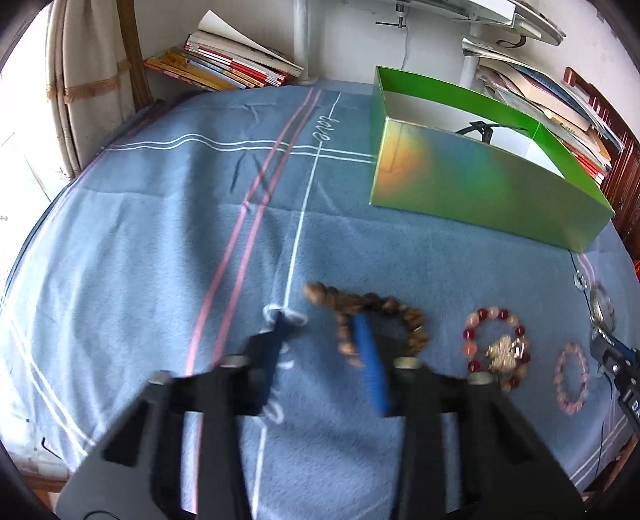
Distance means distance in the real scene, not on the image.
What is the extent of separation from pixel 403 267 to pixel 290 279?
7.2cm

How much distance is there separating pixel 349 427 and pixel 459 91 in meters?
0.373

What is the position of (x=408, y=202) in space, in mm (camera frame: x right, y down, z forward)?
(67, -38, 174)

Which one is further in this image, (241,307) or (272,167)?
(272,167)

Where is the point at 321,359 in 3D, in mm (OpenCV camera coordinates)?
(1, 54, 118)

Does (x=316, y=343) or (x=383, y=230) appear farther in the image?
(x=383, y=230)

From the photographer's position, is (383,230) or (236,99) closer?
(383,230)

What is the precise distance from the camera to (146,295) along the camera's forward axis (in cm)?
13.4

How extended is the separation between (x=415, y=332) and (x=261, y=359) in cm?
8.7

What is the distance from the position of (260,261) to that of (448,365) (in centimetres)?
12.9

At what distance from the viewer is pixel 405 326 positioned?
129 millimetres

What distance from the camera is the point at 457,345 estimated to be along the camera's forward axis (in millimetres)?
121

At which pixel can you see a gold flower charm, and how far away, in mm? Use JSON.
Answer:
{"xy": [496, 348], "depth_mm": 107}

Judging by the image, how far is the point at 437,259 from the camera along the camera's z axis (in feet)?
0.515

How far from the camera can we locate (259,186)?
0.198 m

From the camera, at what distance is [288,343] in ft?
0.401

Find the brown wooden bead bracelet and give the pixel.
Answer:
[380, 308]

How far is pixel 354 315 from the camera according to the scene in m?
0.126

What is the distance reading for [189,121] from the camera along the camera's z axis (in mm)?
292
